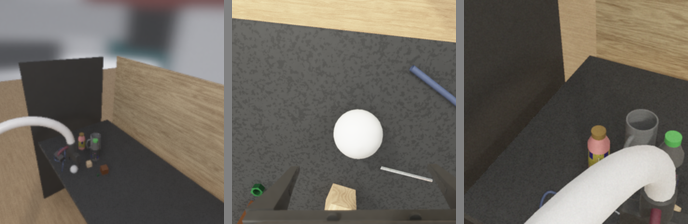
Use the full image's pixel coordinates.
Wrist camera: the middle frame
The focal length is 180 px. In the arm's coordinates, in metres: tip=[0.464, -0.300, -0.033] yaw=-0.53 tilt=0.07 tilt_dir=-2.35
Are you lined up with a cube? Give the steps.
Cube: pixel (340, 198)
Where the gripper would land: (360, 150)
Error right in the picture ≈ -0.019 m
Error up in the picture ≈ -0.078 m
Picture right, in the arm's axes = (cos(yaw), sin(yaw)) = (cos(-0.53), sin(-0.53)) = (0.863, -0.506)
Picture up, in the arm's axes = (-sin(yaw), cos(yaw)) = (0.506, 0.863)
Move = error right × picture right + error up × picture up = -0.019 × (0.863, -0.506) + (-0.078) × (0.506, 0.863) = (-0.056, -0.058) m
Goal = tip + move = (0.464, -0.300) + (-0.056, -0.058) = (0.408, -0.358) m
Distance to move = √((-0.056)² + (-0.058)²) = 0.081 m
Lined up (within 0.02 m)? 0.081 ≥ 0.02, so no
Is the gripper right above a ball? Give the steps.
Ball: pixel (358, 134)
Where the gripper would land: (360, 150)
Error right in the picture ≈ -0.002 m
Error up in the picture ≈ 0.013 m
Picture right, in the arm's axes = (cos(yaw), sin(yaw)) = (cos(-0.53), sin(-0.53)) = (0.863, -0.506)
Picture up, in the arm's axes = (-sin(yaw), cos(yaw)) = (0.506, 0.863)
Move = error right × picture right + error up × picture up = -0.002 × (0.863, -0.506) + 0.013 × (0.506, 0.863) = (0.005, 0.012) m
Goal = tip + move = (0.464, -0.300) + (0.005, 0.012) = (0.469, -0.288) m
Distance to move = √(0.005² + 0.012²) = 0.013 m
Lined up (within 0.02 m)? 0.013 < 0.02, so yes
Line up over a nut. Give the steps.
Nut: pixel (256, 191)
Where the gripper would land: (360, 150)
Error right in the picture ≈ -0.121 m
Error up in the picture ≈ -0.084 m
Picture right, in the arm's axes = (cos(yaw), sin(yaw)) = (cos(-0.53), sin(-0.53)) = (0.863, -0.506)
Picture up, in the arm's axes = (-sin(yaw), cos(yaw)) = (0.506, 0.863)
Move = error right × picture right + error up × picture up = -0.121 × (0.863, -0.506) + (-0.084) × (0.506, 0.863) = (-0.147, -0.011) m
Goal = tip + move = (0.464, -0.300) + (-0.147, -0.011) = (0.317, -0.311) m
Distance to move = √((-0.147)² + (-0.011)²) = 0.147 m
Already lined up (within 0.02 m)? 0.147 ≥ 0.02, so no
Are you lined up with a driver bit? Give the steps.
Driver bit: pixel (406, 173)
Where the gripper would land: (360, 150)
Error right in the picture ≈ 0.053 m
Error up in the picture ≈ -0.058 m
Picture right, in the arm's axes = (cos(yaw), sin(yaw)) = (cos(-0.53), sin(-0.53)) = (0.863, -0.506)
Picture up, in the arm's axes = (-sin(yaw), cos(yaw)) = (0.506, 0.863)
Move = error right × picture right + error up × picture up = 0.053 × (0.863, -0.506) + (-0.058) × (0.506, 0.863) = (0.016, -0.077) m
Goal = tip + move = (0.464, -0.300) + (0.016, -0.077) = (0.480, -0.377) m
Distance to move = √(0.016² + (-0.077)²) = 0.079 m
Lined up (within 0.02 m)? 0.079 ≥ 0.02, so no
